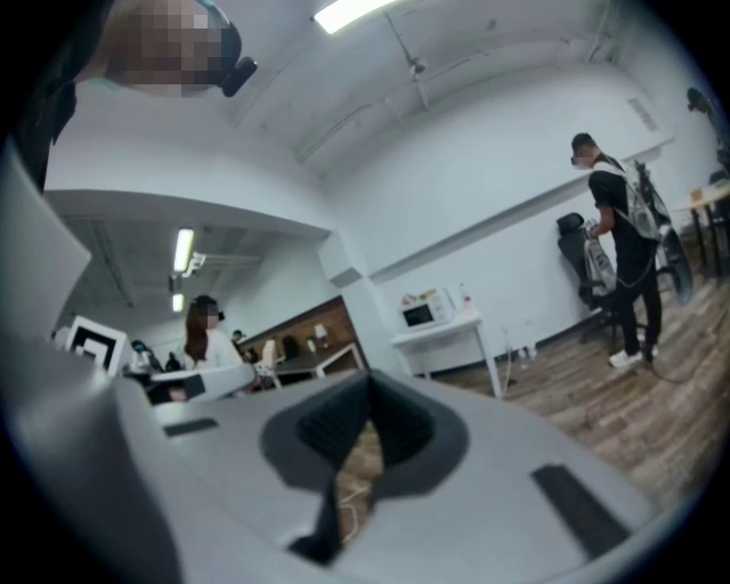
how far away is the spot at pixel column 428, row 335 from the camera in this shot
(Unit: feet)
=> 4.3 feet
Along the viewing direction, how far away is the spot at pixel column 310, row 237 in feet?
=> 6.4 feet
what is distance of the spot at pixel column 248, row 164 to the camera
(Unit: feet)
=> 3.8 feet
